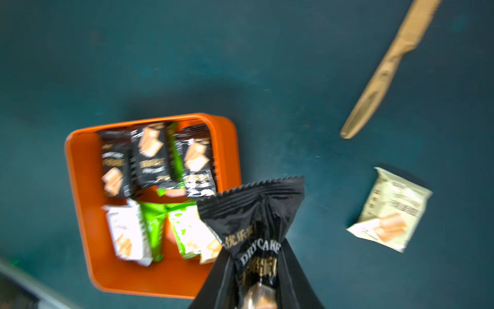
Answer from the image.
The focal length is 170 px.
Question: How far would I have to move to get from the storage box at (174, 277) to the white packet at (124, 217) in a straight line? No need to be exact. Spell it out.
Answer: Ten centimetres

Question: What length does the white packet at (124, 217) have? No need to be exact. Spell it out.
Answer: Eight centimetres

